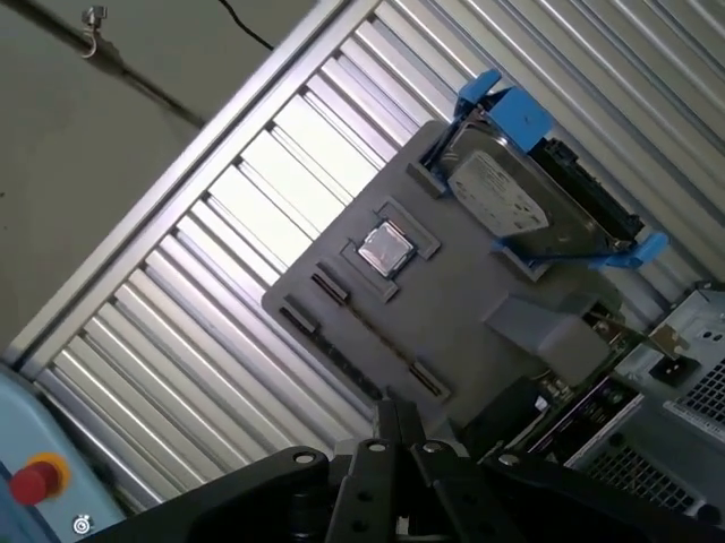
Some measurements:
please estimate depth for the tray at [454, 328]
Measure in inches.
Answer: 14.1
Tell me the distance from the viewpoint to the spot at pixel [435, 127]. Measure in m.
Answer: 0.352
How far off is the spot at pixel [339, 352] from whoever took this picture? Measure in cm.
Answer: 36.1
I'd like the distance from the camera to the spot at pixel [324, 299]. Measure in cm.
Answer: 35.3
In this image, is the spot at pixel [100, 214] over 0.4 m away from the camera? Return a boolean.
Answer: true
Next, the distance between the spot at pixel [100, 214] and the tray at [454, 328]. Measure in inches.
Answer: 40.9
